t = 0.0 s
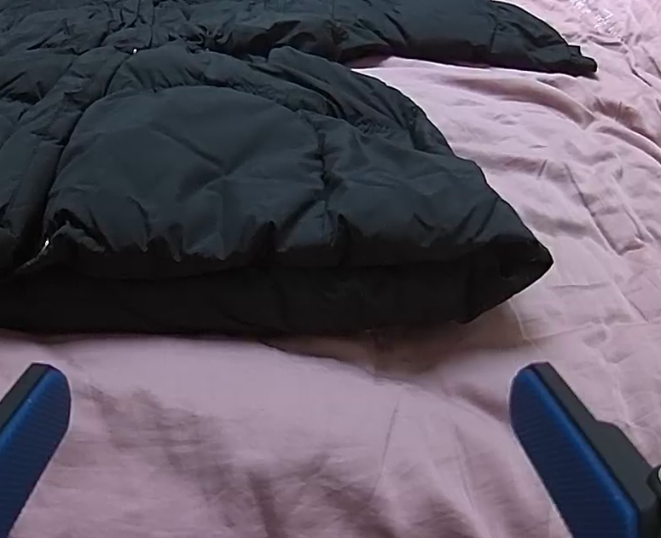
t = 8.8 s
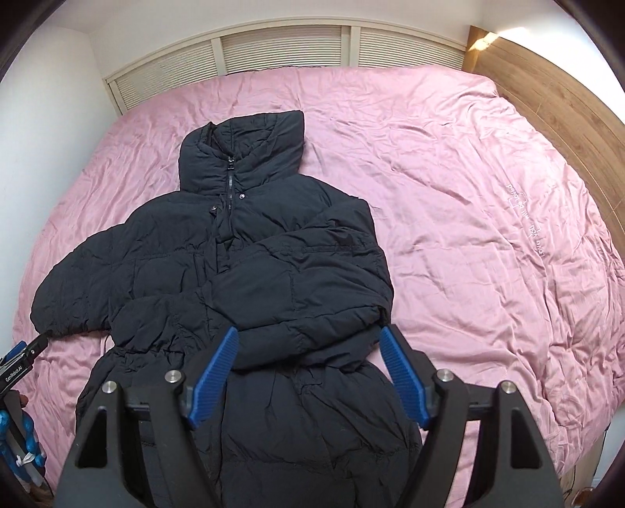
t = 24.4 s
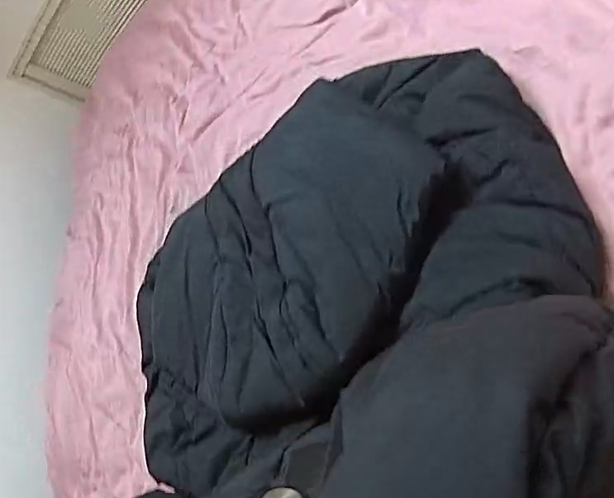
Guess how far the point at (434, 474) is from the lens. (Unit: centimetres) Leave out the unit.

7.3

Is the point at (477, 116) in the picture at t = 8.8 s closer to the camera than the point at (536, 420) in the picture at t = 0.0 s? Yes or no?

No

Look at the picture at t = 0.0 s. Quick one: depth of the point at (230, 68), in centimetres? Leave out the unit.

38.8

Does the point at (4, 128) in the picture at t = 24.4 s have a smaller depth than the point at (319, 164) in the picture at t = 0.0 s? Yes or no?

No

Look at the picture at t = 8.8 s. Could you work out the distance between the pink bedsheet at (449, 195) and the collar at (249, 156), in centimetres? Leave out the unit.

44.0

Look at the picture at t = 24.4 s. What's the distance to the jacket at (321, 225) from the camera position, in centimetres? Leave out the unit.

36.0

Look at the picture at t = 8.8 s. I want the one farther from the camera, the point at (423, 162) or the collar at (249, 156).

point at (423, 162)

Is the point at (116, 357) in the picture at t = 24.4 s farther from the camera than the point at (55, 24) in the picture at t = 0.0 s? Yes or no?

Yes

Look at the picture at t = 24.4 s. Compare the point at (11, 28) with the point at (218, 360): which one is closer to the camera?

point at (218, 360)

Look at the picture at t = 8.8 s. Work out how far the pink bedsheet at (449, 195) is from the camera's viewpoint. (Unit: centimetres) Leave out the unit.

45.7

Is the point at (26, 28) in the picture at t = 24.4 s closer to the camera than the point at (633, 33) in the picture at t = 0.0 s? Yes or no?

No

